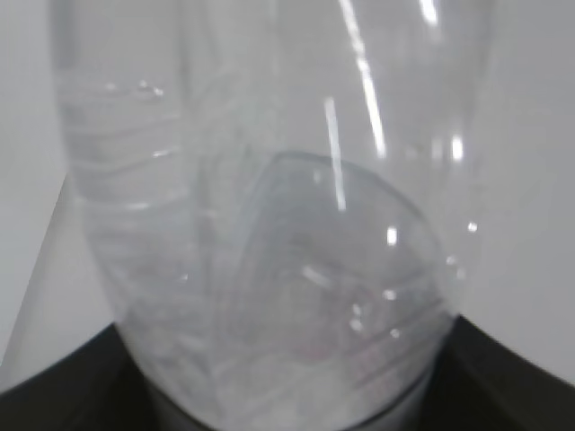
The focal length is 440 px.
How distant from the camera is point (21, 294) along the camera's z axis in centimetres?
44.7

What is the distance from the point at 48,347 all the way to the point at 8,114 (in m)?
0.227

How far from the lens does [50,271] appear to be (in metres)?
0.462

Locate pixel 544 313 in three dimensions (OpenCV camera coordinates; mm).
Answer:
(179, 81, 314)

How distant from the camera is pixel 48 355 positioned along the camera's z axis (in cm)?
42.9

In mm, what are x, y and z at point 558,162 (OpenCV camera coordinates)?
(197, -27, 326)

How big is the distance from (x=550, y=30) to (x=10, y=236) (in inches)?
19.73

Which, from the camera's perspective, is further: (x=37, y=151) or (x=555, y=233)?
(x=37, y=151)

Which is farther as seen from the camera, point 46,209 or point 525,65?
point 46,209

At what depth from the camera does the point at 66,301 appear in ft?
1.475

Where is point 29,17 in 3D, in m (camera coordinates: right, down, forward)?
(-0.261, -0.182, 0.445)

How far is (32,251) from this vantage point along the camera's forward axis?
461 millimetres

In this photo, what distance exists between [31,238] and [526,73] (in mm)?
481

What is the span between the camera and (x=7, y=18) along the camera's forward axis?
0.414m

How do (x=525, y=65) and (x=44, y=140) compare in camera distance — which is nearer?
(x=525, y=65)

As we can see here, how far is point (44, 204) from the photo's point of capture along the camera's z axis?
0.475 m

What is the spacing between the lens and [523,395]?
0.226 ft

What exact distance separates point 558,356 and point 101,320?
15.56 inches

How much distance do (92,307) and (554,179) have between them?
428mm

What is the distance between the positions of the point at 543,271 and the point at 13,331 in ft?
1.568

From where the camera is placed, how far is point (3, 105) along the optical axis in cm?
41.1
